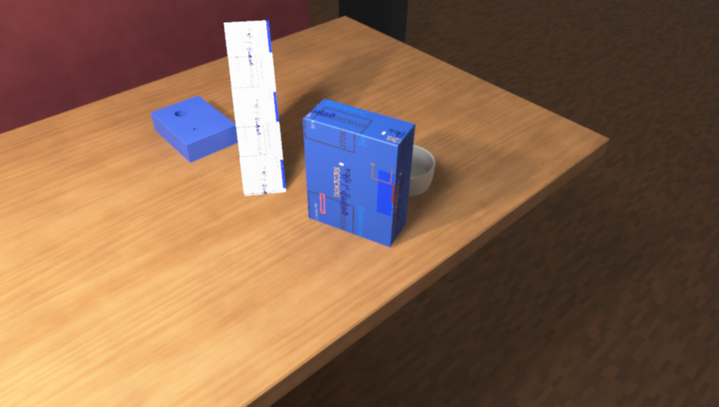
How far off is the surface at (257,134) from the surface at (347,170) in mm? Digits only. 151
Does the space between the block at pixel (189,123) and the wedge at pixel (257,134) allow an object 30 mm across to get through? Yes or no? no
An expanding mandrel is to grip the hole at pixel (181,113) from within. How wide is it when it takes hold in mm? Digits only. 17
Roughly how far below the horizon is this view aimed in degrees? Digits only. 41
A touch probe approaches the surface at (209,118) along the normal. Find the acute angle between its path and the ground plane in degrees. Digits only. 90
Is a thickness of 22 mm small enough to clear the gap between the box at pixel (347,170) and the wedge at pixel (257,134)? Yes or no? yes
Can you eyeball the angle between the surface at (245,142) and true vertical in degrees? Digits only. 30
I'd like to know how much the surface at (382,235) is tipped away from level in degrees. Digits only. 90
